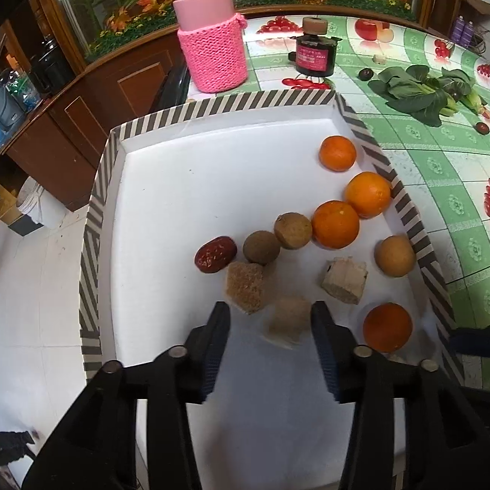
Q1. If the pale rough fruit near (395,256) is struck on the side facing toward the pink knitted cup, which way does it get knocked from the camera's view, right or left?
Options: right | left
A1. right

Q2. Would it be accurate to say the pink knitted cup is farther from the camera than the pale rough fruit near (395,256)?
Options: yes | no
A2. yes

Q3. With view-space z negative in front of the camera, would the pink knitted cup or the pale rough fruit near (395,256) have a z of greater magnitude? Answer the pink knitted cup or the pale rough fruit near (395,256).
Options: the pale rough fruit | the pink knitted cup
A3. the pink knitted cup

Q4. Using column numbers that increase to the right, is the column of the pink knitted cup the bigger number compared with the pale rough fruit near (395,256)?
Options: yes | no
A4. no

